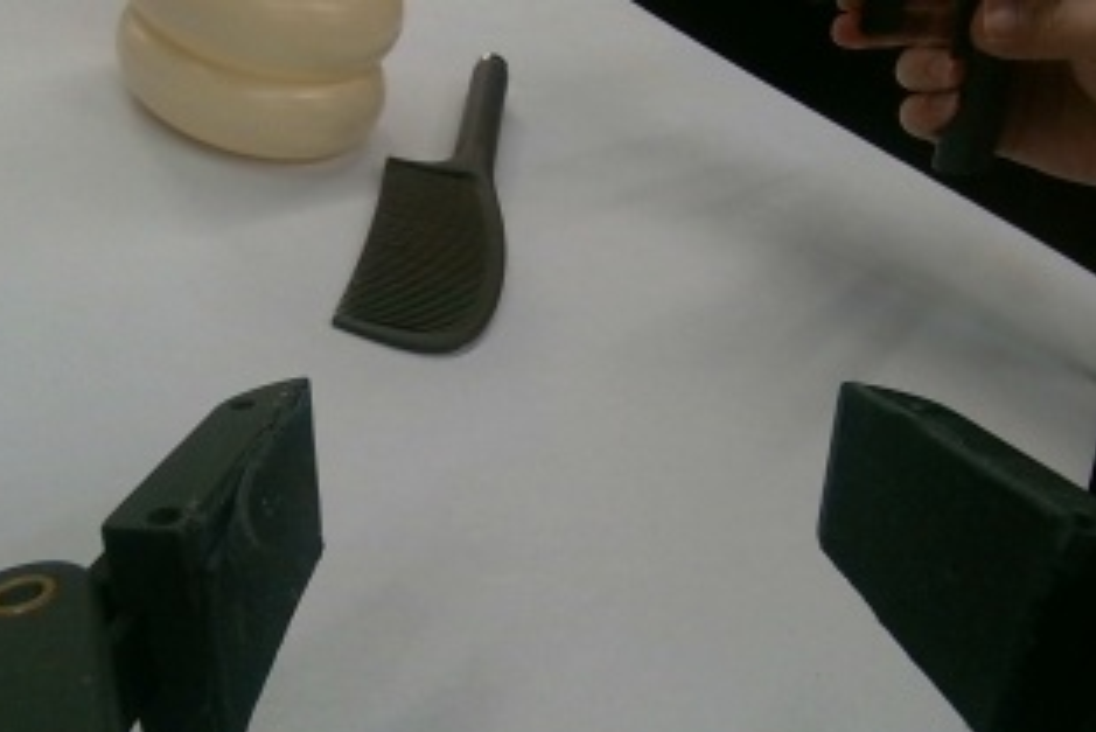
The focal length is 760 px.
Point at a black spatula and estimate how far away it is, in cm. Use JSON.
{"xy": [418, 302], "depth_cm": 25.5}
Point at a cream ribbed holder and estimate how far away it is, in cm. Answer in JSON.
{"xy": [253, 71], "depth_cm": 26.5}
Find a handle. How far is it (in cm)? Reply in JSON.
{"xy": [474, 152], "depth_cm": 32.4}
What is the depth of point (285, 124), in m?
0.28
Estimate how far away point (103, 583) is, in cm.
7.1
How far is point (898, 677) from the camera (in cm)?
21.6
